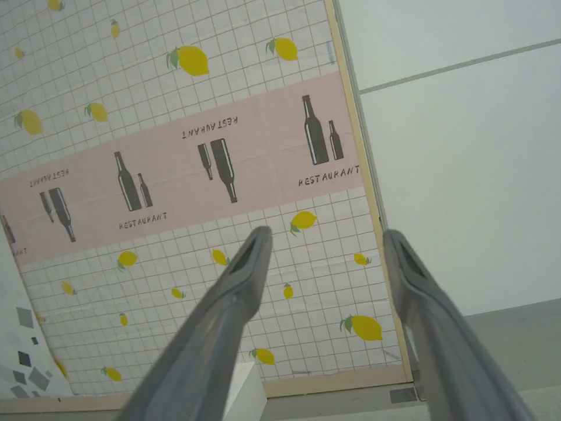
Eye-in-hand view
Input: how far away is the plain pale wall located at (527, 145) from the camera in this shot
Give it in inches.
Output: Roughly 30.6 inches.
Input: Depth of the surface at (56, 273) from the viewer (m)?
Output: Close to 1.067 metres.
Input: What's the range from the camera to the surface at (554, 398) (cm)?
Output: 29.8 centimetres, roughly.
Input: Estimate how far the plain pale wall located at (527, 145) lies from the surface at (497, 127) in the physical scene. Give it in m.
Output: Straight line: 0.110 metres.
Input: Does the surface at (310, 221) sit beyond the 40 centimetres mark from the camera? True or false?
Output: true
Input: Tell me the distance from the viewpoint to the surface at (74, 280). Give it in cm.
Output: It's 105.2 centimetres away.
